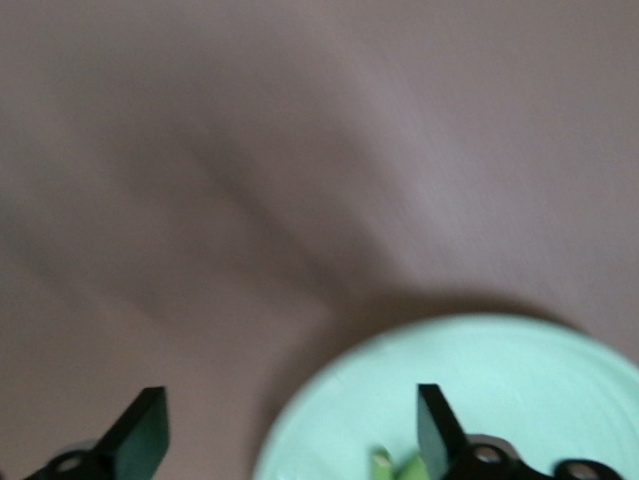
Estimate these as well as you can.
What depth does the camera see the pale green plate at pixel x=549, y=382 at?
approx. 20.1 centimetres

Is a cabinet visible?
no

